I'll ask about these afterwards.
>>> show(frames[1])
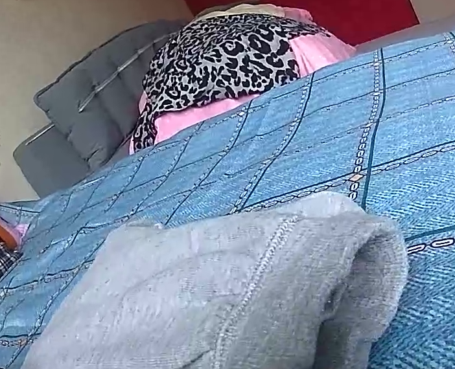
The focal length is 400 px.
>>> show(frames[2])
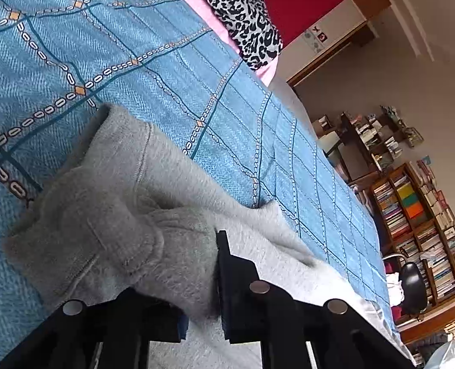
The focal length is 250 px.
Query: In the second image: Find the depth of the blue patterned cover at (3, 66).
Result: Somewhere near 0.4 feet.
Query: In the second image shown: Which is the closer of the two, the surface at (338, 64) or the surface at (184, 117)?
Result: It's the surface at (184, 117).
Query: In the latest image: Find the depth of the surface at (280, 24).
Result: Depth: 9.7 feet.
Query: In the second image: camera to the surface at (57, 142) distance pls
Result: About 0.5 feet.
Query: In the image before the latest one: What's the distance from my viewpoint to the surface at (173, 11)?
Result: Somewhere near 11.1 feet.
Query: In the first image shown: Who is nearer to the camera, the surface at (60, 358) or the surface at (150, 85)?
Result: The surface at (60, 358) is closest.
